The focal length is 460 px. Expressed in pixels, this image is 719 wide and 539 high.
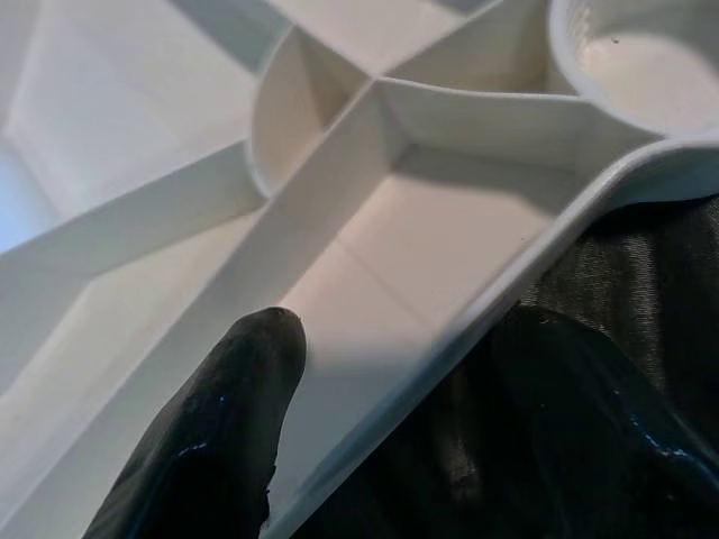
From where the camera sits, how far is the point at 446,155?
12.1cm

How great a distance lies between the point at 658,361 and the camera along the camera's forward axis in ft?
0.276

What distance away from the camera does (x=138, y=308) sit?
137 millimetres

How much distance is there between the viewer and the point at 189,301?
0.404ft

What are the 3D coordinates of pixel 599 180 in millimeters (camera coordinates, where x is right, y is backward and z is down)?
(47, -90, -18)

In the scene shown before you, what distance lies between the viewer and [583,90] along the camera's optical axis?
8.9 cm

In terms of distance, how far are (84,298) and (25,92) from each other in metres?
0.103

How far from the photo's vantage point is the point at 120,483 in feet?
0.194

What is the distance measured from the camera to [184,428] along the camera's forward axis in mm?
62

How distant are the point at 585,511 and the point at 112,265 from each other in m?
0.143

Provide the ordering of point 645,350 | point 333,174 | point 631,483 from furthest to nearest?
point 333,174 → point 645,350 → point 631,483

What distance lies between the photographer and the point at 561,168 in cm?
10.5

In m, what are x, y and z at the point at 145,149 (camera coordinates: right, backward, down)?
(-0.072, -0.150, -0.040)

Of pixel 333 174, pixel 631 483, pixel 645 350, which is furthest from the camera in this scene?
pixel 333 174

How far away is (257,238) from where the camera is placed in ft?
0.389

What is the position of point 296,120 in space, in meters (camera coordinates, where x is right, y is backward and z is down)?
(-0.018, -0.120, -0.040)

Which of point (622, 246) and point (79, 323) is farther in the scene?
point (79, 323)

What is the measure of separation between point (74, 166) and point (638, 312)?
0.182 m

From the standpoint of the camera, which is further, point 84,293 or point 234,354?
point 84,293

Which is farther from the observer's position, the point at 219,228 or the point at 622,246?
the point at 219,228

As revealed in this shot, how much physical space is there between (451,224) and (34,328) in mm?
136

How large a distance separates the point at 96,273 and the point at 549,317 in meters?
0.136

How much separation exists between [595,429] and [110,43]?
0.651 ft
